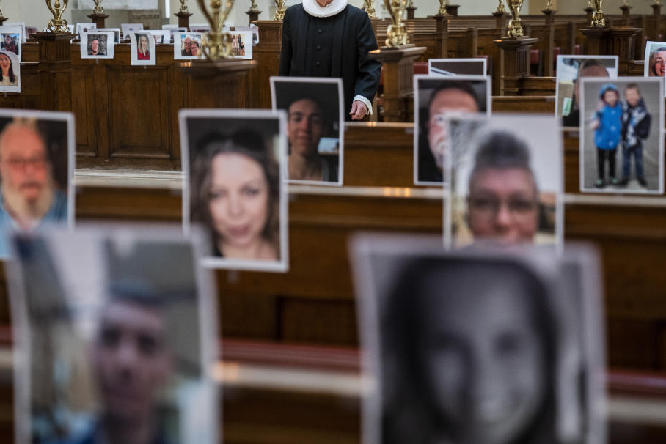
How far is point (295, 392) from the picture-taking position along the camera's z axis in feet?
4.96

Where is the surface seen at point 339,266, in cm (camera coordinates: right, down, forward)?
(2, 11, 255)

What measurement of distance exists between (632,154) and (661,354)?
122 centimetres

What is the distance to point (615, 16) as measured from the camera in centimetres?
1713

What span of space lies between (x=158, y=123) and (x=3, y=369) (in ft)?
27.0

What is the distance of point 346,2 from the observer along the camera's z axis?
526 centimetres

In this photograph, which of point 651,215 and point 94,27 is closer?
point 651,215

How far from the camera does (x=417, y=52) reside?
5.10 m

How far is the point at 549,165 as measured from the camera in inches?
82.7

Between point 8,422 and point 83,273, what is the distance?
1.94 feet

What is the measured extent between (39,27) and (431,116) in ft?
41.9

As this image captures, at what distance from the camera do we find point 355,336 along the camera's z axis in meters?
2.61

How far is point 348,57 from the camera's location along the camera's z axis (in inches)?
208

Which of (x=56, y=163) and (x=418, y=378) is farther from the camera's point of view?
(x=56, y=163)

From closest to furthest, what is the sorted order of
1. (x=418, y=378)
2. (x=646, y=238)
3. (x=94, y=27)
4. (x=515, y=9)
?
(x=418, y=378) → (x=646, y=238) → (x=515, y=9) → (x=94, y=27)

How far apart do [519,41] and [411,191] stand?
4797 millimetres

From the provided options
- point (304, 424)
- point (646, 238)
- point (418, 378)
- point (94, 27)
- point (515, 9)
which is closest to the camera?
point (418, 378)

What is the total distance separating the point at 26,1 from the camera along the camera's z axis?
1464cm

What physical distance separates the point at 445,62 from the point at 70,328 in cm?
408

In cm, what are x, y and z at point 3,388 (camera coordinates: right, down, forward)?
(-57, 29, 174)

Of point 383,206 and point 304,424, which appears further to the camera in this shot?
point 383,206

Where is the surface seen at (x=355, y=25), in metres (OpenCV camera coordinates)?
(0.12, -1.03, 5.25)

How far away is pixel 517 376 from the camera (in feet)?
3.98
